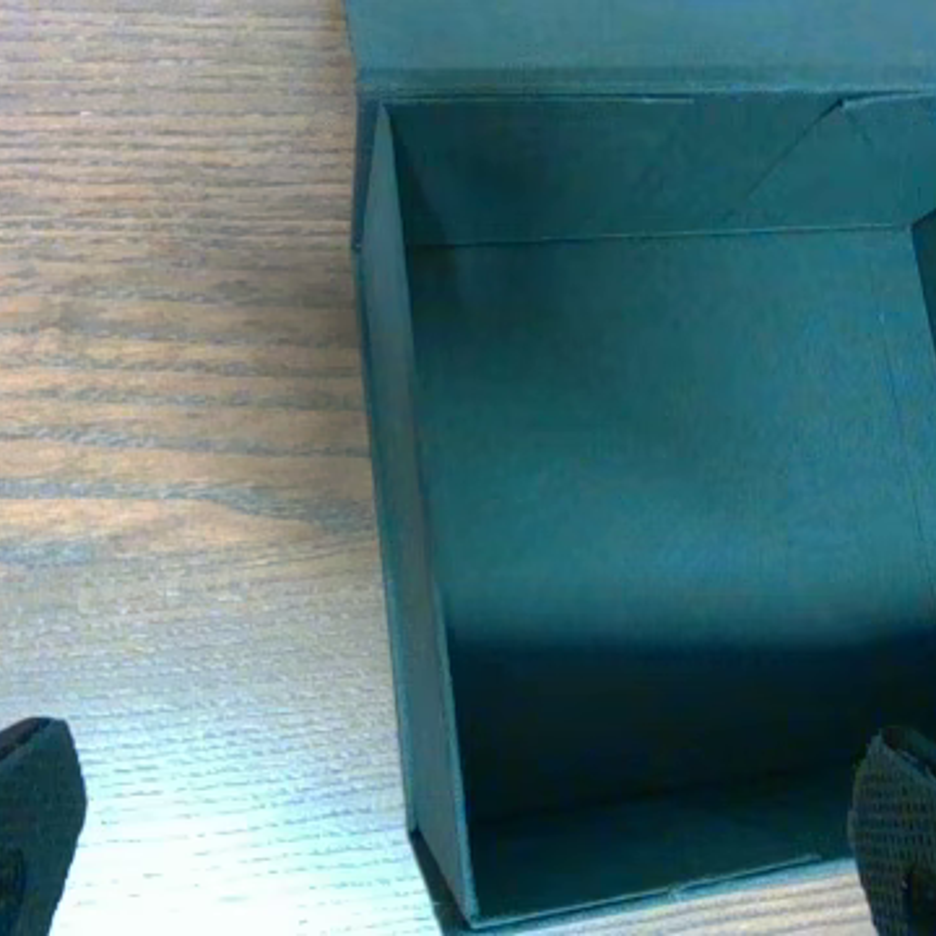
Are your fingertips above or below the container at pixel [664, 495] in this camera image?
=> below
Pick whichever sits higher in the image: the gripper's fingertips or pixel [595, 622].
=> pixel [595, 622]
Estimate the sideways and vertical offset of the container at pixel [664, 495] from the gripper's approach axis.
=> right: 6.4 centimeters and down: 5.2 centimeters
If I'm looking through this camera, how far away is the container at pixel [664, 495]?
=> about 26.6 centimeters
